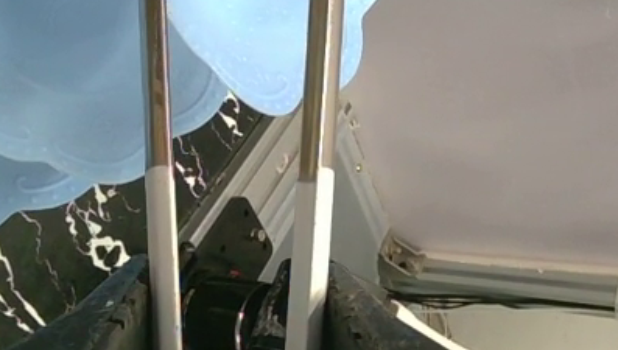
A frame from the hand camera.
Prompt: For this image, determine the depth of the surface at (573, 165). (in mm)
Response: The depth is 622 millimetres.

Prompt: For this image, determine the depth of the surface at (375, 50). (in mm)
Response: The depth is 620 millimetres.

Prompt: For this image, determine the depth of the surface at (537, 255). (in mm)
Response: The depth is 741 millimetres.

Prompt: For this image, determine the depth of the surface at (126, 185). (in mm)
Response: The depth is 448 millimetres.

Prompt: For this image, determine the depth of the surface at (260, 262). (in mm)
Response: The depth is 576 millimetres.

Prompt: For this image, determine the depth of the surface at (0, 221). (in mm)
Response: The depth is 347 millimetres.

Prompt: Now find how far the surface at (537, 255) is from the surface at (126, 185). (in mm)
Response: 475 millimetres

